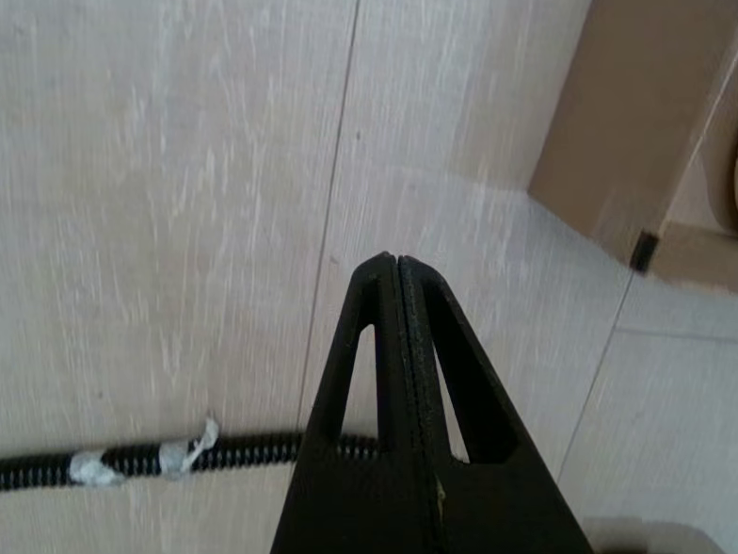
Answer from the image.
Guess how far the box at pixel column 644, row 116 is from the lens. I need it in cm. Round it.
28 cm.
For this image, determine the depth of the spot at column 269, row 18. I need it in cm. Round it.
32 cm.
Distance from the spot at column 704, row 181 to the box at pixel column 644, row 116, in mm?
129 mm.
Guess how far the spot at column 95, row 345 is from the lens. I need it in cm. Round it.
38 cm.
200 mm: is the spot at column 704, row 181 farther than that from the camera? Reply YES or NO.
YES.
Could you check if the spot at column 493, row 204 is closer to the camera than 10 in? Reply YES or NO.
NO.
